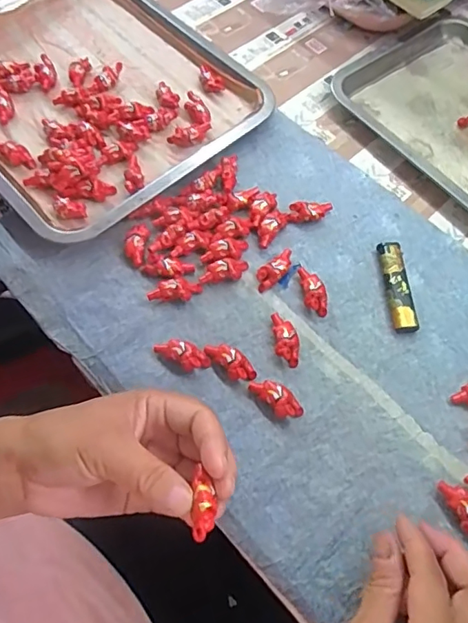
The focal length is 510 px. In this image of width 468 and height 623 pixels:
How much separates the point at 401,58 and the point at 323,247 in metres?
0.26

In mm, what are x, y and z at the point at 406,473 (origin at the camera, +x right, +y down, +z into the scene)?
(123, 114, 363)

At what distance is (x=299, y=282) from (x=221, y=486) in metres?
0.19

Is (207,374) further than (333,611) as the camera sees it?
Yes

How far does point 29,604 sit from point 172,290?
0.23m

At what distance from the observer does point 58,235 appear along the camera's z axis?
424 mm

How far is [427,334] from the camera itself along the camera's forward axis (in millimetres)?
405

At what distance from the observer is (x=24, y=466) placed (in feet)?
0.99

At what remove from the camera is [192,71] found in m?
0.53

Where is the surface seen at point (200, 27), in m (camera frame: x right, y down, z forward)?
(-0.038, -0.325, 0.563)

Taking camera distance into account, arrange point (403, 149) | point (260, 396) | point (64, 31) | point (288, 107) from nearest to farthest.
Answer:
1. point (260, 396)
2. point (403, 149)
3. point (288, 107)
4. point (64, 31)

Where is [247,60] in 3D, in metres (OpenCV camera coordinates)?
(0.015, -0.278, 0.541)

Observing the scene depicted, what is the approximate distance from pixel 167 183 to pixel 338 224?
15.6 centimetres

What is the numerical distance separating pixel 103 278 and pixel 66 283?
0.03 m

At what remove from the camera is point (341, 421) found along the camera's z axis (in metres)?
0.38

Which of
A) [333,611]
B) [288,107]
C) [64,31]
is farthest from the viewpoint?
[64,31]

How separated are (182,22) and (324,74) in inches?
6.67

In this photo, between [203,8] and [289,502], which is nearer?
[289,502]

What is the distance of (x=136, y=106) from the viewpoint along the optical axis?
498mm

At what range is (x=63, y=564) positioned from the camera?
0.40 m

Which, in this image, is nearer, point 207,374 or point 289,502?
point 289,502

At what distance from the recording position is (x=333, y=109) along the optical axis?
1.667 feet

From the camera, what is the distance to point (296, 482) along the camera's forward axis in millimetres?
363
